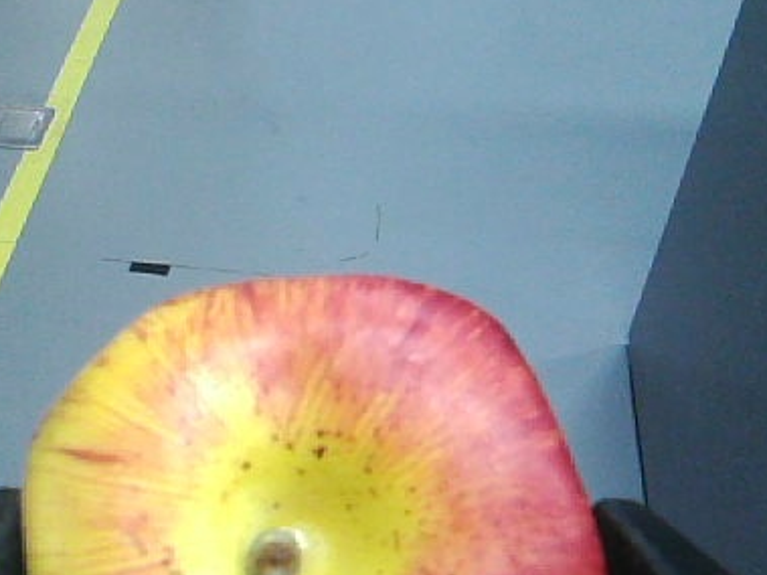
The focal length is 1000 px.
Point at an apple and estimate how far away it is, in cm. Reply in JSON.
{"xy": [316, 571], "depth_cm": 10.4}
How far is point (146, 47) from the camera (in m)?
1.951
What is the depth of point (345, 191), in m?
1.663
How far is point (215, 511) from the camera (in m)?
0.104
